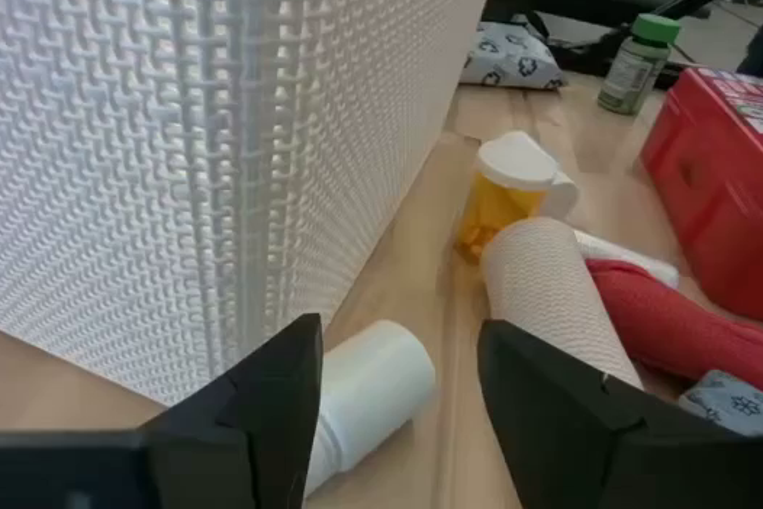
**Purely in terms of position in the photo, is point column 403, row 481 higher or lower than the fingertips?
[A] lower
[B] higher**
[A]

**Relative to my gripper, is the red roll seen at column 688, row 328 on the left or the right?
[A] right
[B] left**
[A]

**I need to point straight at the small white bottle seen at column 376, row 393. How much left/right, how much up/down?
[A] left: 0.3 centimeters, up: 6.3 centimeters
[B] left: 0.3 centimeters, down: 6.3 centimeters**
[B]

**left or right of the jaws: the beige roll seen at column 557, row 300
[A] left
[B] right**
[B]

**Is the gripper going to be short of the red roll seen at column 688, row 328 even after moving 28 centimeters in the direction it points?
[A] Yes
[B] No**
[B]

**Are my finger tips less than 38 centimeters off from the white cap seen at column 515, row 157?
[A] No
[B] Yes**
[B]

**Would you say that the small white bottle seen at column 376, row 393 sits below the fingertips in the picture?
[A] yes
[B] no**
[A]

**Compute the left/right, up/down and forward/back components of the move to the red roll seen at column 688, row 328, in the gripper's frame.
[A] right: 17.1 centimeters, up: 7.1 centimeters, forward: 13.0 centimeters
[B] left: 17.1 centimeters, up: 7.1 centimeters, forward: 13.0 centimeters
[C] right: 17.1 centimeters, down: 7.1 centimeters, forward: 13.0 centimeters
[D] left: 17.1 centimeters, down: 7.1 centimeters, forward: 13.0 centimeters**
[C]

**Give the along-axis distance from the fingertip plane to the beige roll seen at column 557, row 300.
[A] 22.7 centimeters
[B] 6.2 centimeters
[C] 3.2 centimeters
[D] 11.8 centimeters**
[D]

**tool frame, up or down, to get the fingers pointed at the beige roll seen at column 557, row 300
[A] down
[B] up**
[A]

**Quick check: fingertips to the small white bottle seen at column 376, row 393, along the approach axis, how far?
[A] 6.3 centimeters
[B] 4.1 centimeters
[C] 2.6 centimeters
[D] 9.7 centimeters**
[A]

